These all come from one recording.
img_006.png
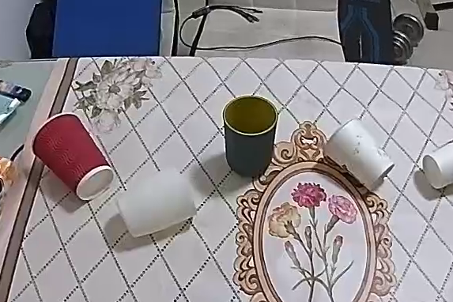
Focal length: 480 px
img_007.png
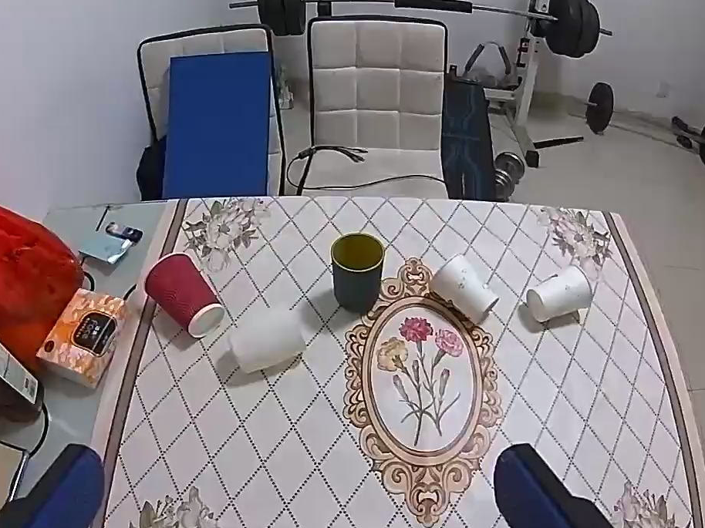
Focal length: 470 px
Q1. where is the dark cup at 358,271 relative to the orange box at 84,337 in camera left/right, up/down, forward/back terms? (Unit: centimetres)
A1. 38.6 to the right, 8.9 up and 3.1 back

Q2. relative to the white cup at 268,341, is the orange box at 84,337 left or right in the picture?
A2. left

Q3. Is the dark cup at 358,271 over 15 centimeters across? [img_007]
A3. no

